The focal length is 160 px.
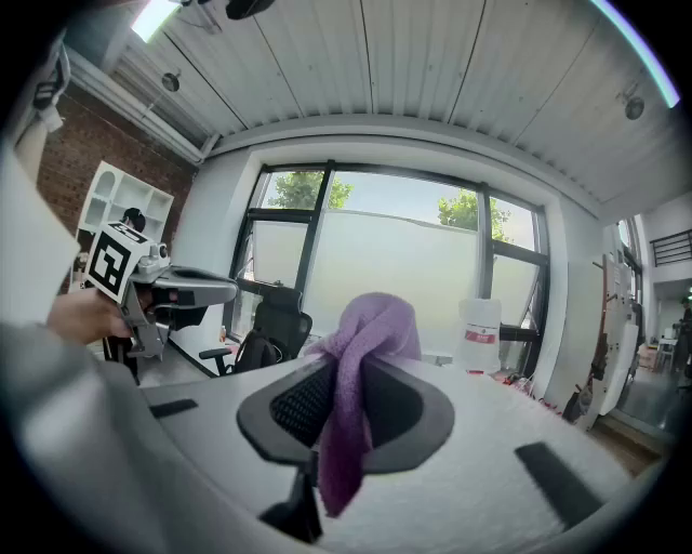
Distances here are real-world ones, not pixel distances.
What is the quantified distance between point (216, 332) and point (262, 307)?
95.9 centimetres

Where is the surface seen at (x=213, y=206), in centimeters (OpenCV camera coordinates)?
(-157.8, -76.1, 151.4)

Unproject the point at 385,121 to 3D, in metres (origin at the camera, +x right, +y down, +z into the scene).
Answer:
(0.346, -1.403, 1.196)

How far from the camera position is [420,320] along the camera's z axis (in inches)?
56.33

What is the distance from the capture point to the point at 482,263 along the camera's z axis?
52.91 inches

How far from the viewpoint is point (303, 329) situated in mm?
1051

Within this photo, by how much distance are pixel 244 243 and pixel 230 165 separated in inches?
41.78

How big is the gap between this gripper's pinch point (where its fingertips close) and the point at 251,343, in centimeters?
100.6

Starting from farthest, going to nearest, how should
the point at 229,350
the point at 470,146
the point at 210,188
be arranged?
the point at 210,188, the point at 470,146, the point at 229,350

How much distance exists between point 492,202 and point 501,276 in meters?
0.842

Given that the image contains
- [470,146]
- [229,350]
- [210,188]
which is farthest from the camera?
[210,188]

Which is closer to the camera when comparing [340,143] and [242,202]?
[340,143]

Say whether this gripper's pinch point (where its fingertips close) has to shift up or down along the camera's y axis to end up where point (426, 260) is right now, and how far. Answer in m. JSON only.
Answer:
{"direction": "up", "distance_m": 0.159}

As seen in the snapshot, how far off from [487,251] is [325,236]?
1.639 m

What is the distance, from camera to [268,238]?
179.4 cm

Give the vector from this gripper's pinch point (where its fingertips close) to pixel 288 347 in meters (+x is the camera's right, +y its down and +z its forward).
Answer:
(-0.405, 0.472, 0.912)

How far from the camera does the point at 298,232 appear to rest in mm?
1733

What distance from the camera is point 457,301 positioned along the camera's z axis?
1.395 m

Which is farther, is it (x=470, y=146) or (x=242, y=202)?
(x=242, y=202)

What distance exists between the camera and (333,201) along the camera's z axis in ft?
5.617

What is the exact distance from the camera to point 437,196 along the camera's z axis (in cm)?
156.7

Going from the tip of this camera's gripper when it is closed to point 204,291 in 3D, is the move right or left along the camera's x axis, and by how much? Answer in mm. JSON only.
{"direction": "left", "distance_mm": 152}

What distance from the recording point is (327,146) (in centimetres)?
145.1

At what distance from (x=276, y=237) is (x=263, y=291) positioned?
0.635m

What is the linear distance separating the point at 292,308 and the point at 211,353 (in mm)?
665

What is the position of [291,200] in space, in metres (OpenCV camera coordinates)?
(-0.679, -0.838, 1.797)

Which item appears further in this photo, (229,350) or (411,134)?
(411,134)
